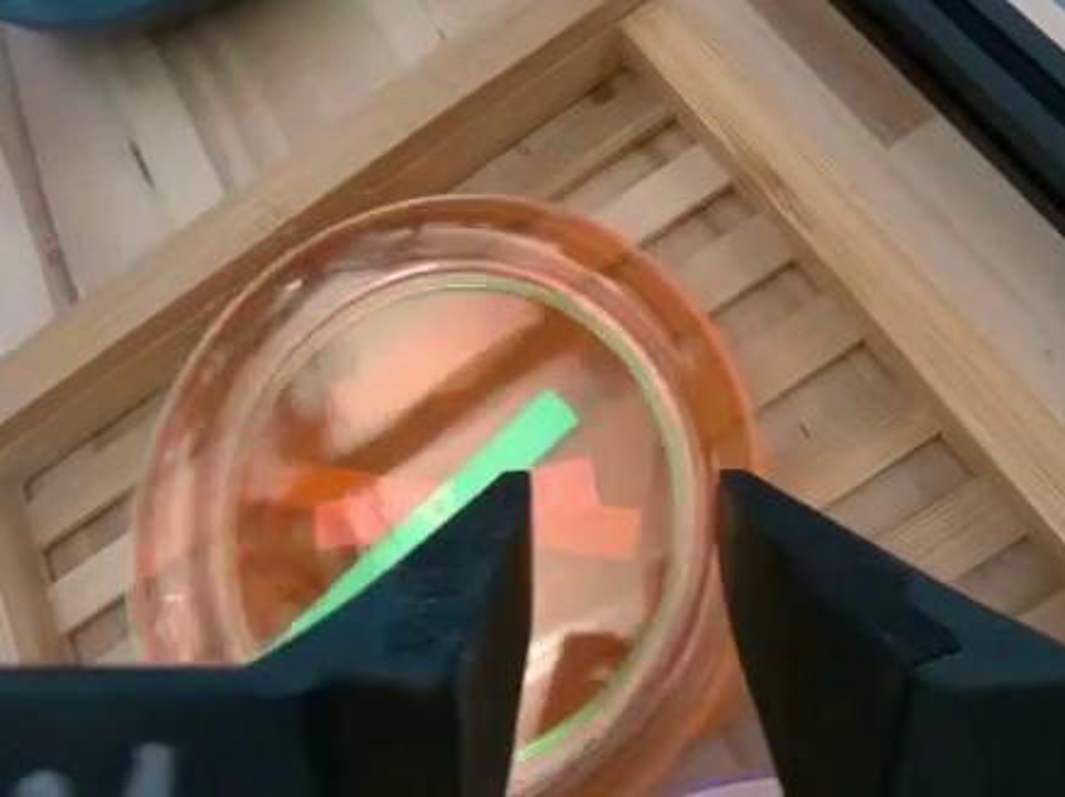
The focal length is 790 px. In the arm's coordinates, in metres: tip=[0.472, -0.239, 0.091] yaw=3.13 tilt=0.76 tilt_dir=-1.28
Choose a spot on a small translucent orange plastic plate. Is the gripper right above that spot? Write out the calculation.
Small translucent orange plastic plate: pixel (438, 487)
Where the gripper would land: (699, 561)
Offset right in the picture ~ -0.065 m
Offset up in the picture ~ 0.020 m
Picture right, in the arm's axes = (cos(yaw), sin(yaw)) = (cos(3.13), sin(3.13)) = (-1.000, 0.012)
Picture up, in the arm's axes = (-sin(yaw), cos(yaw)) = (-0.012, -1.000)
Move = offset right * picture right + offset up * picture up = -0.065 * (-1.000, 0.012) + 0.020 * (-0.012, -1.000) = (0.065, -0.021) m
Goal = tip + move = (0.472, -0.239) + (0.065, -0.021) = (0.537, -0.260) m
Length of the move = sqrt(0.065**2 + (-0.021)**2) = 0.068 m
Lined up (within 0.02 m)? 0.068 >= 0.02, so no
